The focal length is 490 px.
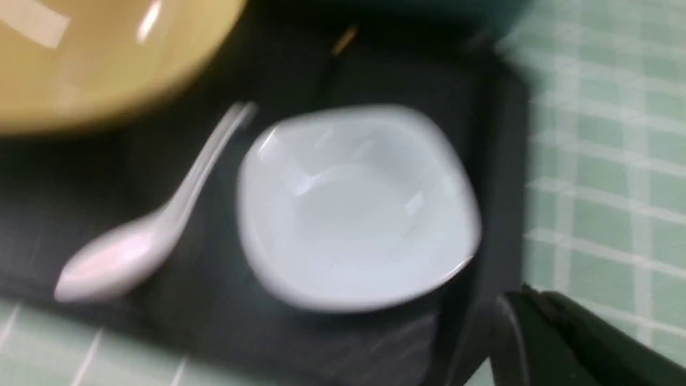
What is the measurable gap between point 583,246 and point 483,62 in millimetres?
160

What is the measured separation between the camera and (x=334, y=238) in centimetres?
30.1

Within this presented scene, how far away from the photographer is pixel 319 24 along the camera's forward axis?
0.397 m

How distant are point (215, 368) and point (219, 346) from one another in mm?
12

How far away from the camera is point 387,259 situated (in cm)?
29.4

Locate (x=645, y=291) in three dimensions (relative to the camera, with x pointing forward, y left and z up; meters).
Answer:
(0.310, -0.185, -0.057)

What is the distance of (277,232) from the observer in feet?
0.920

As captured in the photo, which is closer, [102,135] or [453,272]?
[453,272]

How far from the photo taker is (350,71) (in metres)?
0.375

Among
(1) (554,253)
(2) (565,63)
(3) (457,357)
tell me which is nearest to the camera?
(3) (457,357)

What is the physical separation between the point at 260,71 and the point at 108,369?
0.226 m

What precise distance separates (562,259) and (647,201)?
81mm

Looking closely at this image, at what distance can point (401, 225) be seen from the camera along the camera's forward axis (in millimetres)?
309

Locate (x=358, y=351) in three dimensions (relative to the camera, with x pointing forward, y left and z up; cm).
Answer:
(27.9, -0.3, -8.6)

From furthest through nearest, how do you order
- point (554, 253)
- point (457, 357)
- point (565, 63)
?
point (565, 63) > point (554, 253) > point (457, 357)

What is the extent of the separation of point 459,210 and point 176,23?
24.9 centimetres

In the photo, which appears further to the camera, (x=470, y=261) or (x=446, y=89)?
(x=446, y=89)

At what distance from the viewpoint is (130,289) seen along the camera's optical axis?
0.287 metres

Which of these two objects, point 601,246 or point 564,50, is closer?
point 601,246

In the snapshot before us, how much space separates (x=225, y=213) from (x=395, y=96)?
153 millimetres

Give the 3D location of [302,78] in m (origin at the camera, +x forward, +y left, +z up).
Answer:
(0.369, 0.038, 0.094)

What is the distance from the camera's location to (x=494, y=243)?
28.6 cm

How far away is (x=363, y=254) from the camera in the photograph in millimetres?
298
